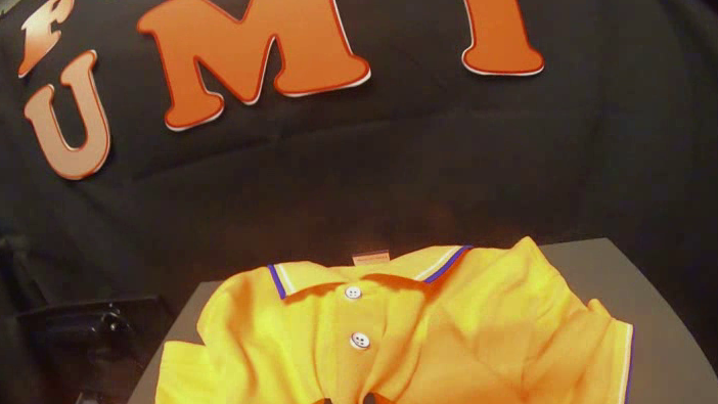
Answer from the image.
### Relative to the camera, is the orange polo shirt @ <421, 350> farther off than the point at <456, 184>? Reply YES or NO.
NO.

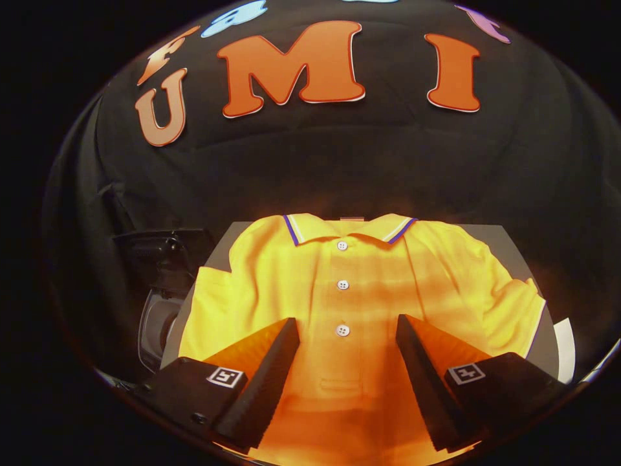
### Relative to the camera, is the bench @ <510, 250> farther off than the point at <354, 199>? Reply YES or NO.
NO.

